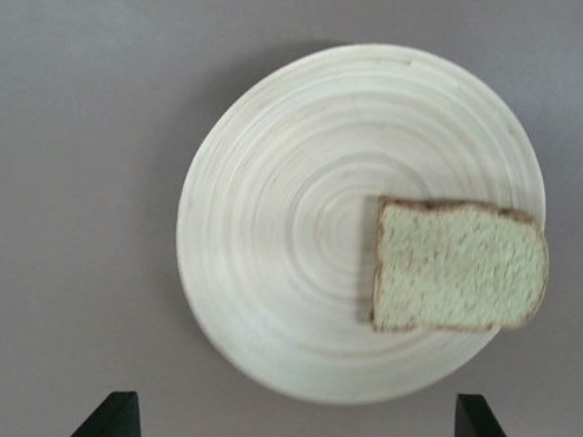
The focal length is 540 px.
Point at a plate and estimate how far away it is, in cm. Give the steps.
Pixel: (356, 123)
Opposite edges: (279, 392), (430, 54)
Size in pixels = sqrt((430 - 279)**2 + (392 - 54)**2) = 370 px
Physical size ~ 30.1 cm
Distance = focal length * physical size / size in pixels = 540 * 30.1 / 370 = 43.9 cm
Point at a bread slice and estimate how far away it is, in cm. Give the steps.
Pixel: (460, 266)
Opposite edges: (377, 263), (547, 273)
Size in pixels = sqrt((547 - 377)**2 + (273 - 263)**2) = 170 px
Physical size ~ 14.1 cm
Distance = focal length * physical size / size in pixels = 540 * 14.1 / 170 = 44.8 cm
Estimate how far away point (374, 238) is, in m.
0.467
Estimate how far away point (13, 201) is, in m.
0.410
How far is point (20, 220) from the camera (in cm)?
41.6
